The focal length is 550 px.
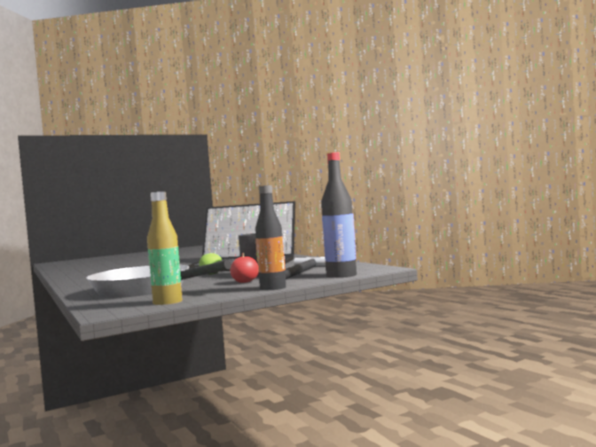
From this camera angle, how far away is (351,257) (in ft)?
4.35

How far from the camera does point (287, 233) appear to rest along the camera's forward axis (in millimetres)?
1807

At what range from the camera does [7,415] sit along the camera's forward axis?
2.35 metres

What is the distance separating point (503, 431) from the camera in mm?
1803

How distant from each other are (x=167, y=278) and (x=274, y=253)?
23.3 cm

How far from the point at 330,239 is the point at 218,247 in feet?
2.06

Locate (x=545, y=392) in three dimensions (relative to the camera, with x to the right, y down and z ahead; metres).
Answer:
(0.958, 0.653, 2.099)

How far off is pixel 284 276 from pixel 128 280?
35.1cm

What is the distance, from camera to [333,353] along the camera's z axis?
285.4 centimetres

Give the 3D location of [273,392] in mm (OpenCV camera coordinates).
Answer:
(-103, 718, 2355)

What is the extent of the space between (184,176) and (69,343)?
885mm

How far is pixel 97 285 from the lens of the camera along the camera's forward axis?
128.9 cm

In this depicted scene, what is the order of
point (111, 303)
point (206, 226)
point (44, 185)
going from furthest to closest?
point (44, 185), point (206, 226), point (111, 303)

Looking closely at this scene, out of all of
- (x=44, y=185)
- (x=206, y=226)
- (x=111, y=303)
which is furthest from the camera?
(x=44, y=185)

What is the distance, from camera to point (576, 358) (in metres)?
2.46

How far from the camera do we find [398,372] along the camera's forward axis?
248.0 centimetres

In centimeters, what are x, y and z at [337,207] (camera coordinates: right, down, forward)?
(9.4, -3.7, 131.1)

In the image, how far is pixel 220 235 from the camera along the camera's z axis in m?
1.86

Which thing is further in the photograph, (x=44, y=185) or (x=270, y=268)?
(x=44, y=185)

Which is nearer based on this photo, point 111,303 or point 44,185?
point 111,303

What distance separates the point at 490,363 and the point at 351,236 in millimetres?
1515

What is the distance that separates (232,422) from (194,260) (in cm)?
62.8
